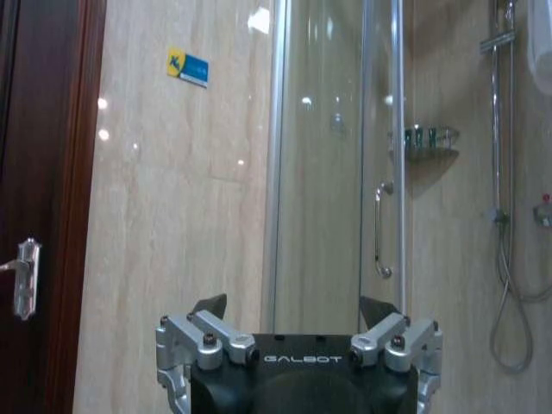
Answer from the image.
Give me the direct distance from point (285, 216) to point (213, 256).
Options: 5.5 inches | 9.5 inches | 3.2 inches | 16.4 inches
9.5 inches

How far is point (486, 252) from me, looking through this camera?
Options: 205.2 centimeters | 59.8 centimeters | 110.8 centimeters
110.8 centimeters

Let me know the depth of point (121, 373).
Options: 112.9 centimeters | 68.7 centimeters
68.7 centimeters

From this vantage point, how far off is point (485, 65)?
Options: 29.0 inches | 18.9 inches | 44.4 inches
44.4 inches

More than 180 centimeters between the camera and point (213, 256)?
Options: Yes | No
No

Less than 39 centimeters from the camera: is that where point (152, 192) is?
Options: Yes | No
No

